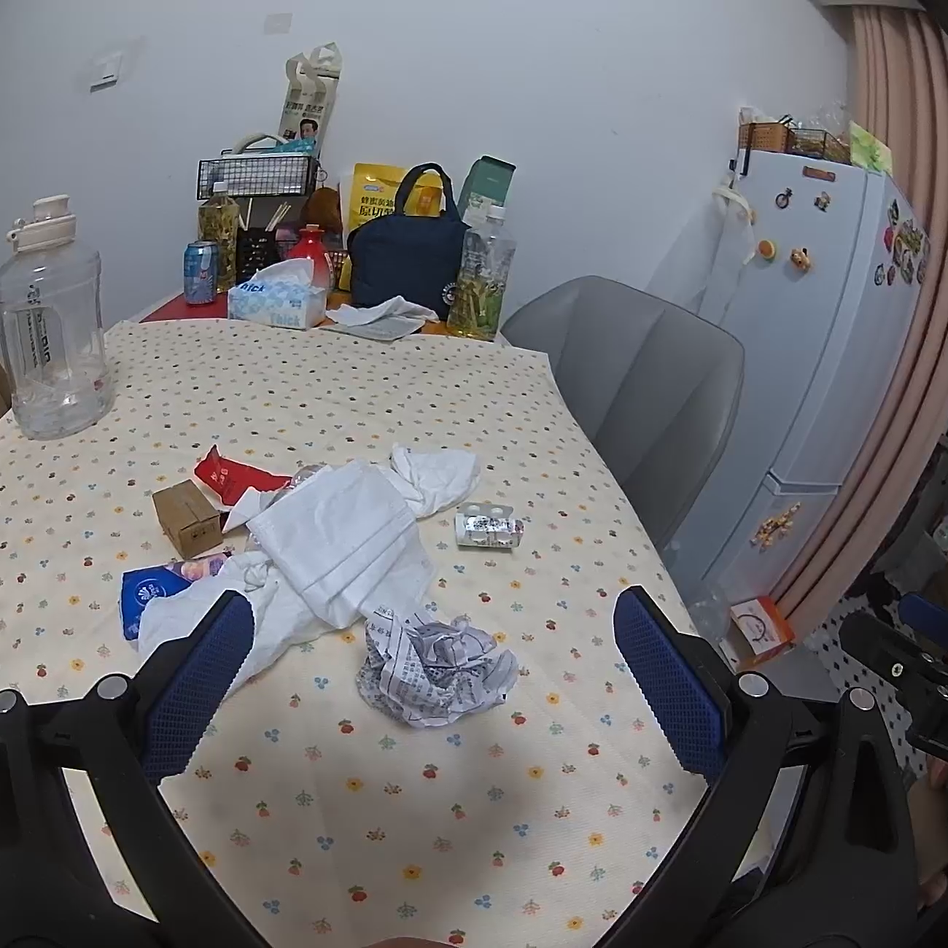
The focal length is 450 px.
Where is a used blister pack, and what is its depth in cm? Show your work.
Position in the image: (488, 529)
Endpoints: (453, 524), (523, 528)
Size in pixels = √((523 − 453)² + (528 − 524)²) = 70 px
Real size ≈ 4.9 cm
Depth = focal length × real size ÷ size in pixels = 450 × 4.9 ÷ 70 = 31.5 cm
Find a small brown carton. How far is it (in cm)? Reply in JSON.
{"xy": [188, 518], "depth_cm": 25.0}
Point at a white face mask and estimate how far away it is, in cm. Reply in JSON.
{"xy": [345, 544], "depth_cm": 23.7}
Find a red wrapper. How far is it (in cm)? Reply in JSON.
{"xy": [228, 475], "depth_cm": 32.4}
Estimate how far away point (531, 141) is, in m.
0.88
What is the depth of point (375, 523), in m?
0.26
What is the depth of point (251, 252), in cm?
81.6
